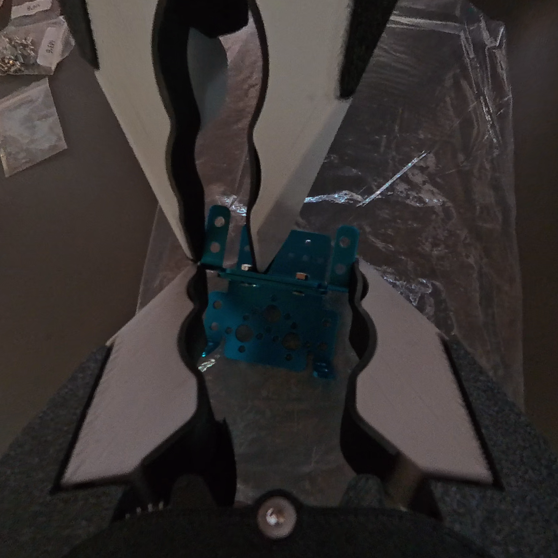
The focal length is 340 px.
Question: Under 10cm from the camera, pixel (133, 438)?
Answer: Yes.

Question: Tell me the distance between the camera and the blue metal bracket @ (271, 326). No need to be exact. Tell me briefly.
Answer: Roughly 15cm from the viewpoint.

Question: How far is the blue metal bracket @ (271, 326) to pixel (100, 494)? No need to be exact. Tell me briefly.
Answer: Just about 10cm.

Question: For this image, is the camera closer to pixel (466, 238) or not, when compared with pixel (154, 437)?
Answer: No.

Question: Depth of pixel (288, 115) from the viewer? No need to be exact. Tell me briefly.
Answer: The camera is 9cm from pixel (288, 115).

Question: How far away from the viewer does pixel (389, 174) sit? No need to be exact. Tell me briefly.
Answer: About 17cm.

Question: Taking depth into account, what's the distance between pixel (288, 115) and pixel (389, 174)? No need to be exact. Tell me briefly.
Answer: Looks like 10cm.

